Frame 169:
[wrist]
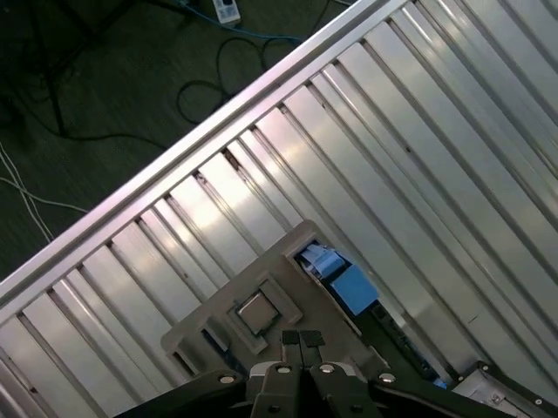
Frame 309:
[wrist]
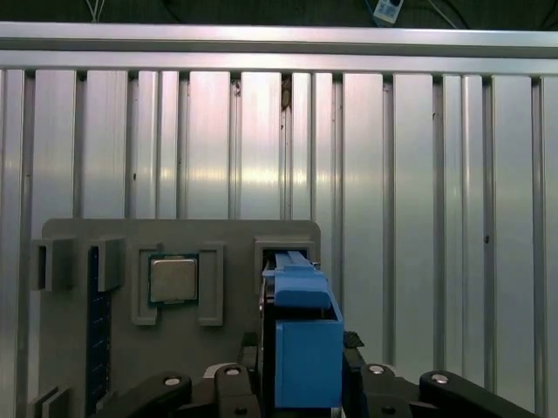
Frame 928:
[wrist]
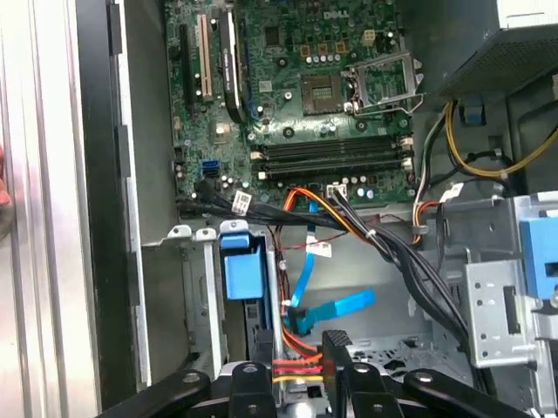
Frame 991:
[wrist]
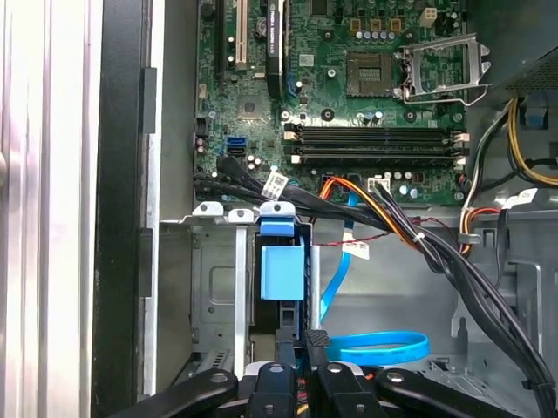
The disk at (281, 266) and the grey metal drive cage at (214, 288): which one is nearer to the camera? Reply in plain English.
I'd say the disk.
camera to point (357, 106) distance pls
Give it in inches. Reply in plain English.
The camera is 12.4 inches from point (357, 106).
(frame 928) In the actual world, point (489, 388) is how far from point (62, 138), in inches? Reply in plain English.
roughly 17.9 inches
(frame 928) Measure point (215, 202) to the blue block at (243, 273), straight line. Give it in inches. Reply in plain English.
Estimated: 4.1 inches.
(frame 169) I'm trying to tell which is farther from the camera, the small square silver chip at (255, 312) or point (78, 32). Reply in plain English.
Point (78, 32) is further.
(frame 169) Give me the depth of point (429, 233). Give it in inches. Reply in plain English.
That's 15.3 inches.
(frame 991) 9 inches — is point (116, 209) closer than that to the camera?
yes
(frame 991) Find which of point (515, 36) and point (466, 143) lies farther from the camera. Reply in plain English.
I think point (466, 143).
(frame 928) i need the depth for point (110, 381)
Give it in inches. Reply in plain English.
The camera is 7.6 inches from point (110, 381).
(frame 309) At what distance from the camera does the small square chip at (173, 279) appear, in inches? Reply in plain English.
Its depth is about 9.7 inches.
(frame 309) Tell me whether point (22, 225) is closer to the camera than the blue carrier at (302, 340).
no
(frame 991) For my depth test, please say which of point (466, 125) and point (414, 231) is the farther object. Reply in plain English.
Point (466, 125) is deeper.
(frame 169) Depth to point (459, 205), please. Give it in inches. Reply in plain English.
Close to 15.2 inches.
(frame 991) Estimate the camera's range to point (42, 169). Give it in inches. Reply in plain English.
I'd say 13.2 inches.
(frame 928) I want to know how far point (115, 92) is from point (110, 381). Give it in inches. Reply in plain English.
My estimate is 6.6 inches.
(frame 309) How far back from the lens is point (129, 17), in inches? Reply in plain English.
Somewhere near 44.1 inches.
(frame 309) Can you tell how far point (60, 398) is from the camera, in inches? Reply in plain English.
9.5 inches, roughly.
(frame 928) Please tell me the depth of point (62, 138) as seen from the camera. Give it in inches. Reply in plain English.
I'd say 15.1 inches.
